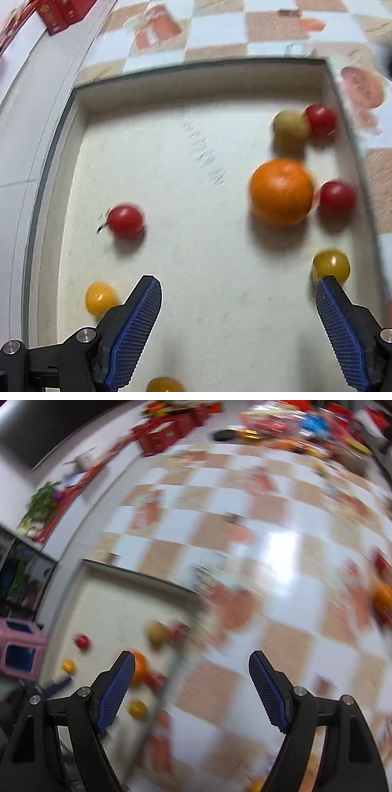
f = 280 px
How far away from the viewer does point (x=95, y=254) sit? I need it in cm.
roughly 18.1 centimeters
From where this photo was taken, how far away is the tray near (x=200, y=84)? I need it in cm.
roughly 20.9 centimeters
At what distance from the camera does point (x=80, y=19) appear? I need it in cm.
roughly 153.6 centimeters
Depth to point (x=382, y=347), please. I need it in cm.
roughly 5.8 centimeters
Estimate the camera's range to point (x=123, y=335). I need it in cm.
roughly 7.8 centimeters
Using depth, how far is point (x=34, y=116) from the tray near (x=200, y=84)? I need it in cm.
roughly 132.6 centimeters
